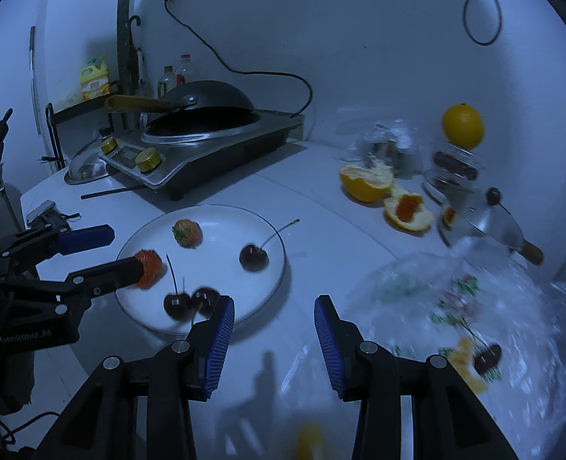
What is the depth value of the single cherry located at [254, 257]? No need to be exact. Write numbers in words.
Two hundred forty-nine millimetres
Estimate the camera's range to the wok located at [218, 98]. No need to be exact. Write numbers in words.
Four hundred ninety-three millimetres
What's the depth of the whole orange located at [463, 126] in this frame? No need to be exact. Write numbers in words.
Three hundred twenty-five millimetres
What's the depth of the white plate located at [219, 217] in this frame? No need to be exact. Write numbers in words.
Three hundred three millimetres
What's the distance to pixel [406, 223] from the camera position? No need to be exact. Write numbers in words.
Three hundred forty-one millimetres
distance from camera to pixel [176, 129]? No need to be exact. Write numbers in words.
Four hundred fifteen millimetres
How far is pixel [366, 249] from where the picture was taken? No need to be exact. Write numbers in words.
Three hundred seven millimetres
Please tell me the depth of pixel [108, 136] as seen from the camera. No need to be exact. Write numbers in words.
Five hundred sixteen millimetres
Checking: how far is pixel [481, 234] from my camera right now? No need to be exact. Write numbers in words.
Two hundred fifty-eight millimetres
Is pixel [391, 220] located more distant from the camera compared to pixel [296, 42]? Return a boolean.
False
